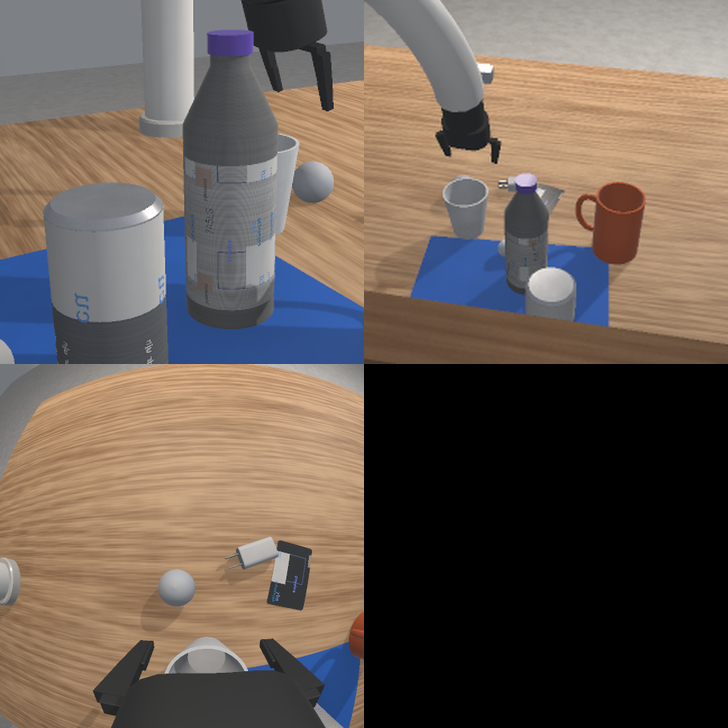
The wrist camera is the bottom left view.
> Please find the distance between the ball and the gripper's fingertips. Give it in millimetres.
92 millimeters
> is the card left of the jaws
no
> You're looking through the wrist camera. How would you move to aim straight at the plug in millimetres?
right by 63 millimeters; up by 49 millimeters
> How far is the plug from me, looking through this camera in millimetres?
231 millimeters
